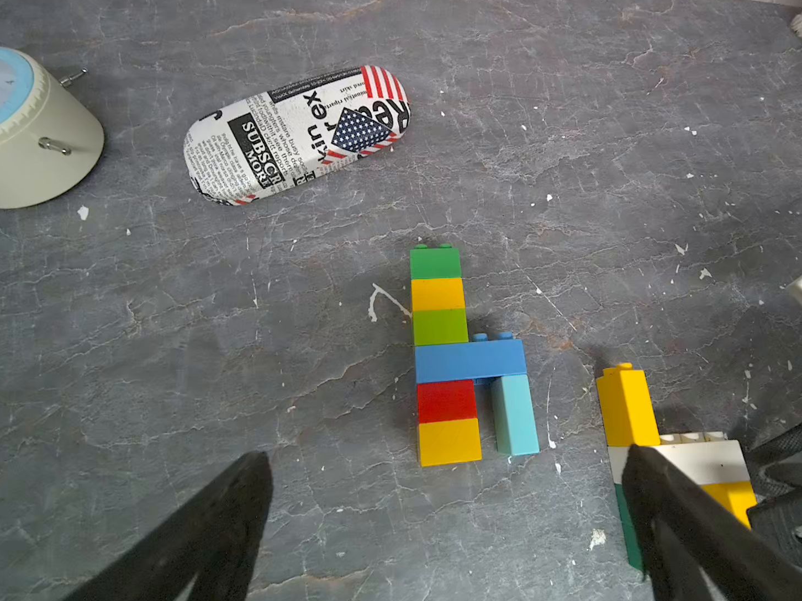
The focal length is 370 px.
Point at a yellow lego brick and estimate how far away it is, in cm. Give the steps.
Location: (621, 385)
Edges: (601, 411), (650, 402)
Span in the image = √((650 − 601)² + (411 − 402)²) = 50 px
True span ≈ 2.9 cm
Distance = focal length × true span ÷ span in the image = 370 × 2.9 ÷ 50 = 21.5 cm
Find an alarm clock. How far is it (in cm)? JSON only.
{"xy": [9, 137], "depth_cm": 21.1}
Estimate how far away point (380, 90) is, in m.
0.277
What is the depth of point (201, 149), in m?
0.240
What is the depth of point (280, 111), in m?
0.253
